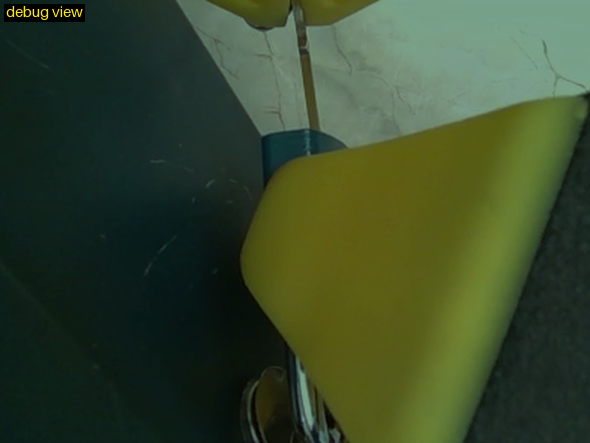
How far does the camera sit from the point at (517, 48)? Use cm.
approx. 16.0 centimeters

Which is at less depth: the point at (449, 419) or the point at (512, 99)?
the point at (449, 419)

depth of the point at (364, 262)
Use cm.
approx. 5.2 centimeters

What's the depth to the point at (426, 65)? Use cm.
approx. 15.8 centimeters

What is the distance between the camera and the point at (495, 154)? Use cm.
approx. 4.4 centimeters

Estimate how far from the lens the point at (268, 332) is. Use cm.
approx. 10.4 centimeters

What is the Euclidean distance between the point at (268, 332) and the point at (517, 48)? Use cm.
approx. 10.9 centimeters

